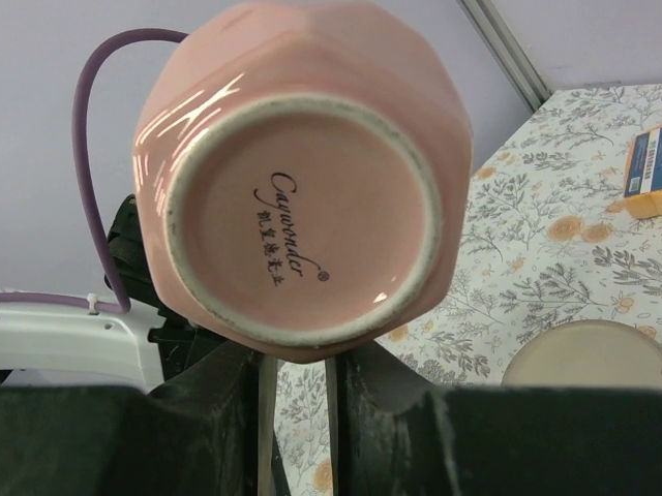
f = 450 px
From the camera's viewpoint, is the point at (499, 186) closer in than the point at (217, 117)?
no
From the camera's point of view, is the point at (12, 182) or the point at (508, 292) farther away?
the point at (12, 182)
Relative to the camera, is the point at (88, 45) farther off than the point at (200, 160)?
yes
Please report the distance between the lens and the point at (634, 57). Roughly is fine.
around 61 centimetres
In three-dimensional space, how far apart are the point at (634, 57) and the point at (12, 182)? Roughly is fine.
around 87 centimetres
